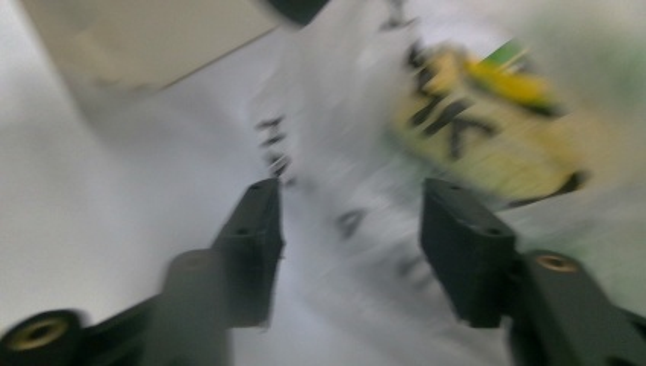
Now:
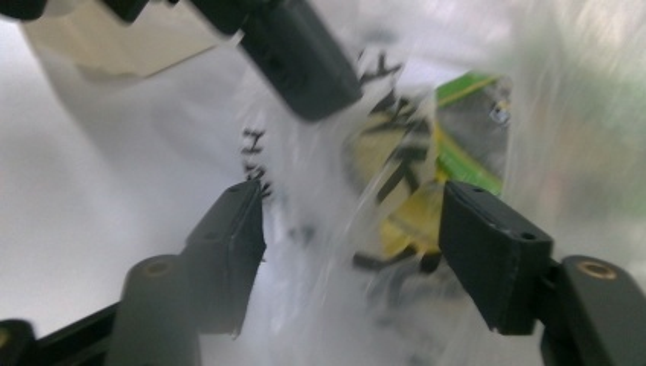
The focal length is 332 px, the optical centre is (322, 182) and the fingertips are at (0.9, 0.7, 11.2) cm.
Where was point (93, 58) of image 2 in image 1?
[111, 73]
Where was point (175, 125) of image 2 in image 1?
[194, 124]
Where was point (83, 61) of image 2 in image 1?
[100, 76]
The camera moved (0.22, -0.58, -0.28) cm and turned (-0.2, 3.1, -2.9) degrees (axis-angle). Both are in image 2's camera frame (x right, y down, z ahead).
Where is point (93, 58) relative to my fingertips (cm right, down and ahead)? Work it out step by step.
Same point in image 1: (111, 73)
Lens distortion: small
Corrected for the turn = (111, 73) rotated by (0.2, -3.1, 2.9) degrees = (91, 56)
Shift in x = 91 - 93 = -2 px, too small to triangulate
Depth ≈ 20.3 cm
Right of the camera ≈ -14.1 cm
Down from the camera ≈ -7.7 cm
From the fingertips = (right, down, depth) - fingertips = (-14.1, -7.7, 20.3) - (0.9, 0.7, 11.2) = (-15.0, -8.4, 9.1) cm
Between the fingers? no
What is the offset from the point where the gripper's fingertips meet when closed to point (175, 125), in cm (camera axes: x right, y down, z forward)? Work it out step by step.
Same point in image 1: (194, 124)
Lens distortion: small, but there's too little parallax to triangulate reliably
Depth ≈ 19.0 cm
Right of the camera = (x - centre x) × depth / focal length = (175 - 322) × 19.0 / 332 = -8.4 cm
Down from the camera = (y - centre y) × depth / focal length = (125 - 182) × 19.0 / 332 = -3.3 cm
From the fingertips = (right, down, depth) - fingertips = (-8.4, -3.3, 19.0) - (0.9, 0.7, 11.2) = (-9.3, -4.0, 7.8) cm
Between the fingers? no
